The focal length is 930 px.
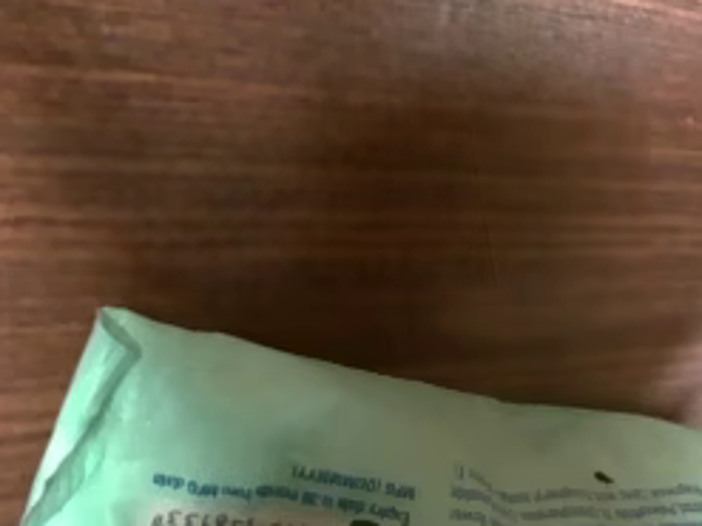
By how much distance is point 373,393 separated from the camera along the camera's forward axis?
10.4cm

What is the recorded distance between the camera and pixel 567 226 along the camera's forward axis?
0.126 meters

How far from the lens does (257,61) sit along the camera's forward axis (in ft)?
0.316

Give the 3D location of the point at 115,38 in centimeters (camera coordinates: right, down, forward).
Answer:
(-2.3, -2.2, 8.8)

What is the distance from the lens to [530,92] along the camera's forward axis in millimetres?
116

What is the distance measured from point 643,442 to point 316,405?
49 millimetres

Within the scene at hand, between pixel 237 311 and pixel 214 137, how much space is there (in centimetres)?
2.0

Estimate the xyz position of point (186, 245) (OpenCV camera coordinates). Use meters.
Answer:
(-0.018, -0.002, 0.098)

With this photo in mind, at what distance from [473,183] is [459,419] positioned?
2.9 cm

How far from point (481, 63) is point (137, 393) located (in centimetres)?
5.6

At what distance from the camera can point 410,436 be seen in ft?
0.340

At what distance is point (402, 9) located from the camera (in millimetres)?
103

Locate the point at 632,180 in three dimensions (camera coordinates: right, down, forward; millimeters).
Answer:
(39, -11, 130)

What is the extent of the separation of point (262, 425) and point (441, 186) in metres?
0.038

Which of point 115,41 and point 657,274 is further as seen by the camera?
point 657,274

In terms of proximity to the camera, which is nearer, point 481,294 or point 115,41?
point 115,41

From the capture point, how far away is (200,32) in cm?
9.2

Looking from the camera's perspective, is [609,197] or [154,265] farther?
[609,197]

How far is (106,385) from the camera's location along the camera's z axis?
0.092m

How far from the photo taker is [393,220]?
4.38 inches
